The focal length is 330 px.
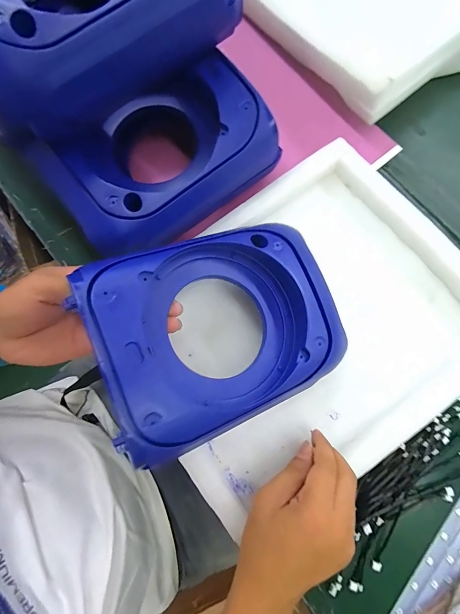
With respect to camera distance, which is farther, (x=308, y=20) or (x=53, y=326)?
(x=308, y=20)

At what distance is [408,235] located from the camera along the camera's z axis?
1.266 ft

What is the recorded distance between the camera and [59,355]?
301 mm

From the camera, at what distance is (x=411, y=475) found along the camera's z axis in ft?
1.11

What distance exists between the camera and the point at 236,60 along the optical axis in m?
0.36

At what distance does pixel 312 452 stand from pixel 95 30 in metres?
0.39

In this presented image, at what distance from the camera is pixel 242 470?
338 mm

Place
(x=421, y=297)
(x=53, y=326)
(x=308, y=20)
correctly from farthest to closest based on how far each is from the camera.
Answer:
(x=308, y=20), (x=421, y=297), (x=53, y=326)

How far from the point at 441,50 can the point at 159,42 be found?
0.32m

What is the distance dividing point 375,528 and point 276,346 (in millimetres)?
213

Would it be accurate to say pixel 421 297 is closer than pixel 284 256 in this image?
No

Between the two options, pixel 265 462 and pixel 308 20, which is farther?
pixel 308 20

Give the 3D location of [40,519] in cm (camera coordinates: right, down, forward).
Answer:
(-18.9, 21.2, 32.8)

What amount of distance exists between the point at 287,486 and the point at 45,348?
9.78 inches

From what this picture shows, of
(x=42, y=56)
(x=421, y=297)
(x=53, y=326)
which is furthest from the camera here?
(x=421, y=297)

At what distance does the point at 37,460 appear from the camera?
1.161 ft

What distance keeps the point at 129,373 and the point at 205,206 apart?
7.89 inches

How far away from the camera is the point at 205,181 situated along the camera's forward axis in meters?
0.33

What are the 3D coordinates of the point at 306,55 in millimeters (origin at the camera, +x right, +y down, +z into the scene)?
(82, -270, 353)

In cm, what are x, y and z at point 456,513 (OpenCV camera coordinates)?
(23.2, 21.2, 33.8)

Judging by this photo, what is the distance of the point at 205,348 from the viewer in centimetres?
37.0

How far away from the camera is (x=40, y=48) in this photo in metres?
0.24

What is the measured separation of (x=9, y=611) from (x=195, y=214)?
1.214 feet
